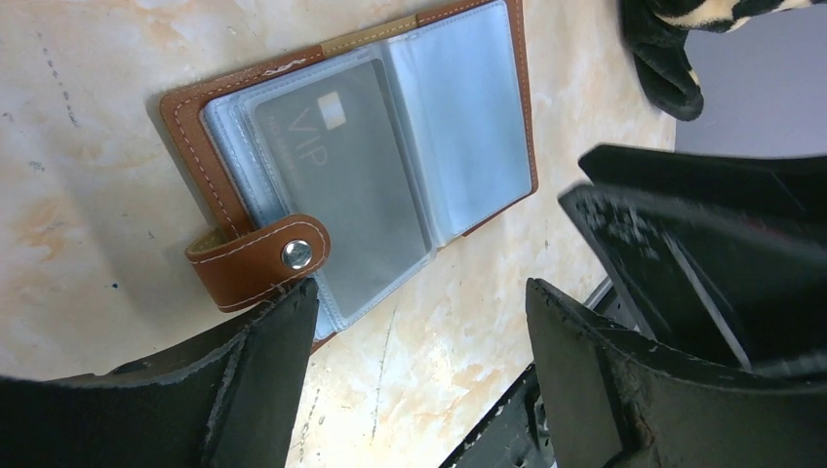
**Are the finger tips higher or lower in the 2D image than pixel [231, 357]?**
higher

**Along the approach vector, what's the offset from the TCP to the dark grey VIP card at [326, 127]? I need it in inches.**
1.5 inches

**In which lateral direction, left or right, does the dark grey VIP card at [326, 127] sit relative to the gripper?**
left

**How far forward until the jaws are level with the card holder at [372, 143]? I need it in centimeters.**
4.6 centimeters

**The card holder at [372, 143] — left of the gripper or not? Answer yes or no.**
yes

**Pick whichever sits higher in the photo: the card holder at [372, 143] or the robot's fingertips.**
the card holder at [372, 143]

